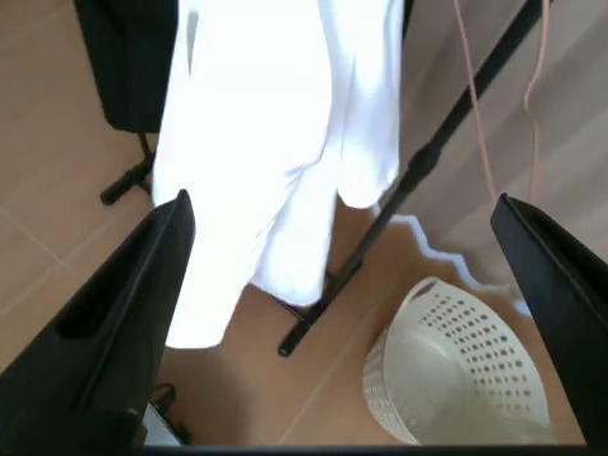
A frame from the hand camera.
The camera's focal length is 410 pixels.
* **the surface at (x=25, y=93) vs the surface at (x=18, y=236) closest:** surface at (x=18, y=236)
* **viewer distance to the surface at (x=455, y=43) (m):** 0.87
* **depth reading for the surface at (x=454, y=374) (m):** 1.21
* **shallower of the surface at (x=587, y=95) and the surface at (x=355, y=231):** surface at (x=587, y=95)
* **the surface at (x=18, y=236)–the surface at (x=455, y=43) distance (m):** 1.31
* **the surface at (x=495, y=286) distance from lens (m):** 1.39
